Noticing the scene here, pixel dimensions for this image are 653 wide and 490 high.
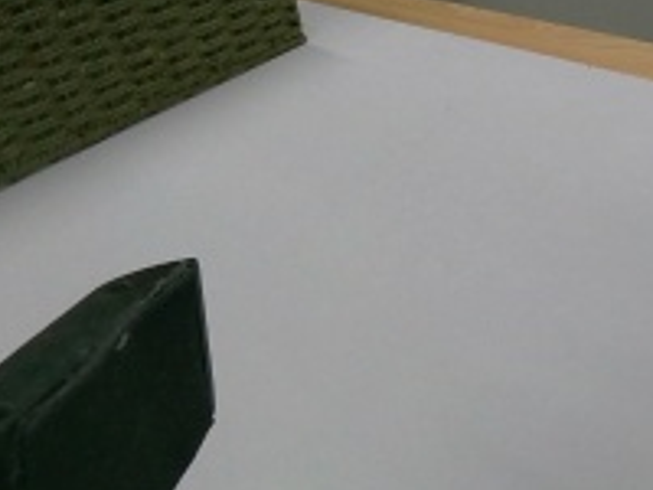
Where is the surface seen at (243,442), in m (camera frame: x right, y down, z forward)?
(-0.029, 0.074, 0.276)

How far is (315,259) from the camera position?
354 millimetres

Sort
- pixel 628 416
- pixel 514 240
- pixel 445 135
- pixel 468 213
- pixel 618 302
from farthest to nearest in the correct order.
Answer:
pixel 445 135 > pixel 468 213 > pixel 514 240 > pixel 618 302 > pixel 628 416

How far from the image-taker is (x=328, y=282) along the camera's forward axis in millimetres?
339

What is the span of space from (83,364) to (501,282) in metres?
0.260

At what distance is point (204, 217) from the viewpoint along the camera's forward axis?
40.4 centimetres

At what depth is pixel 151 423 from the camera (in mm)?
82

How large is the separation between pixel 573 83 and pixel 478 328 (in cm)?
22.8

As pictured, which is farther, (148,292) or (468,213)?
(468,213)

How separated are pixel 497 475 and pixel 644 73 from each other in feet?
1.167

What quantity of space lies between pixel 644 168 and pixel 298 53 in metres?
0.299

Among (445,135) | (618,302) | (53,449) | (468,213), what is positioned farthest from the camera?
(445,135)

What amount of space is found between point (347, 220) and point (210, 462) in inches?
5.83

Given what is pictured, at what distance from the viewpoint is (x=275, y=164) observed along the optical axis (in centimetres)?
43.3

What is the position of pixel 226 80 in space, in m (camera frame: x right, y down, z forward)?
(-0.070, -0.121, 0.543)

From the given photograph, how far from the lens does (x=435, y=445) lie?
253 mm

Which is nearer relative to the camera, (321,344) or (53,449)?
(53,449)

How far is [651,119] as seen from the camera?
1.289ft

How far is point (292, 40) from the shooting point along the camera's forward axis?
566 mm

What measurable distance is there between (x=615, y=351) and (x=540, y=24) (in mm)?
394

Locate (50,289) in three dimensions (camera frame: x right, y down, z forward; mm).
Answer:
(-132, 22, 380)

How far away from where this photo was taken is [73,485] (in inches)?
2.77

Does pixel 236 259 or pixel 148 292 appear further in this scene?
pixel 236 259
